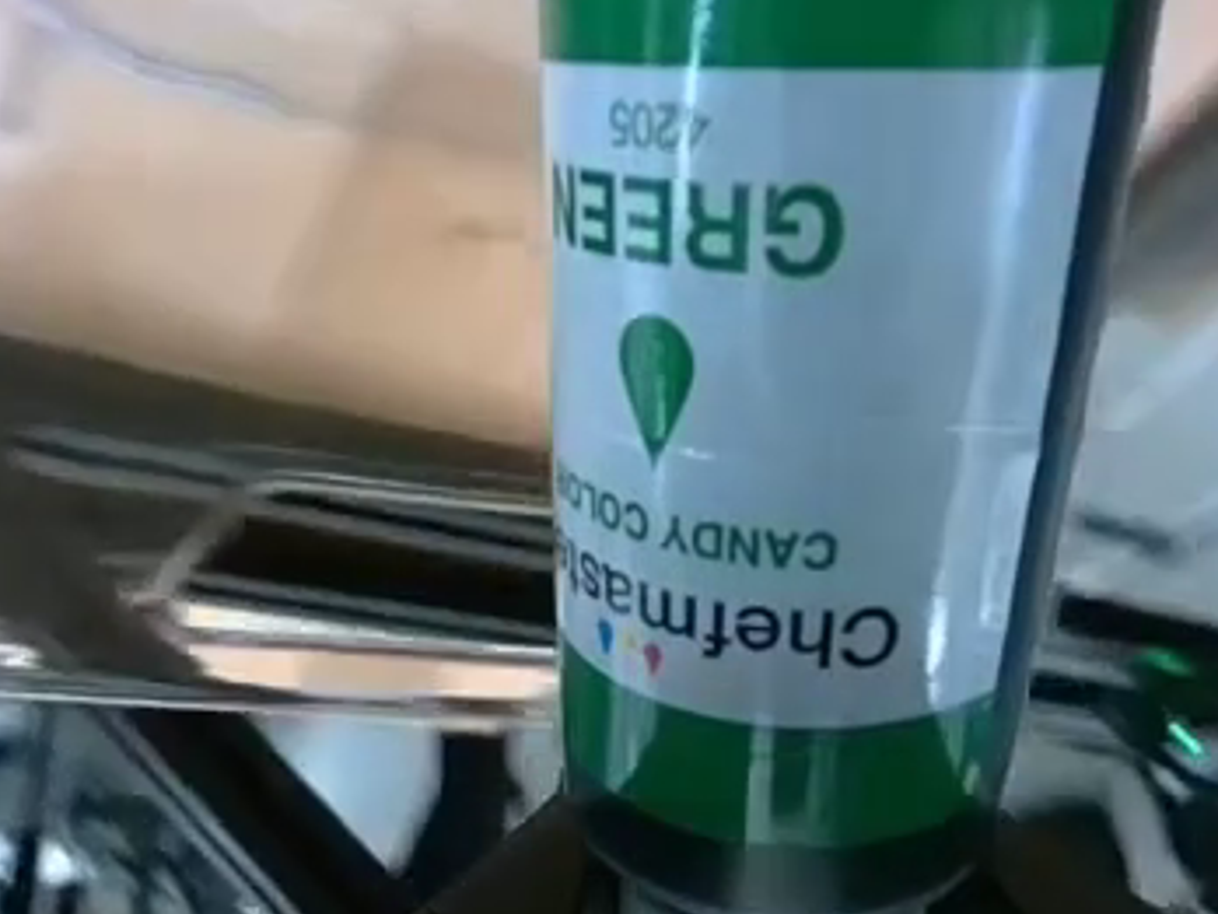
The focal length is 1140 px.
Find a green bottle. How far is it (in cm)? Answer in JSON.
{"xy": [820, 474], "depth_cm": 7.0}
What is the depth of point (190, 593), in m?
0.310
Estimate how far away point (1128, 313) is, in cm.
26.3
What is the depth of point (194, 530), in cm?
28.6
